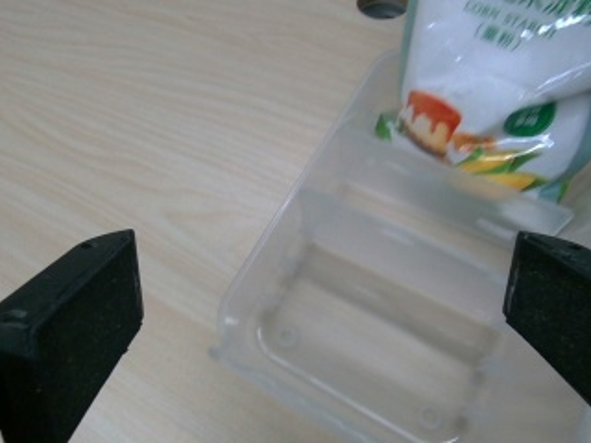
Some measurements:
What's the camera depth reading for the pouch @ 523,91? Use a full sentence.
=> The camera sees the pouch @ 523,91 at a depth of 201 mm.
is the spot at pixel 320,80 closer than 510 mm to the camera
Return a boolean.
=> True
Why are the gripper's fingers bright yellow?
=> They're not; they're black.
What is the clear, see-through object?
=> It is a plastic storage bin with a divider.
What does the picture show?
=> A gripper's two black fingers are over a wooden surface with a clear plastic bin that has a packet of corn starch at its far end.
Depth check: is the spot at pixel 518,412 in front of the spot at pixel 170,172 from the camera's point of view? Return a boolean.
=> True
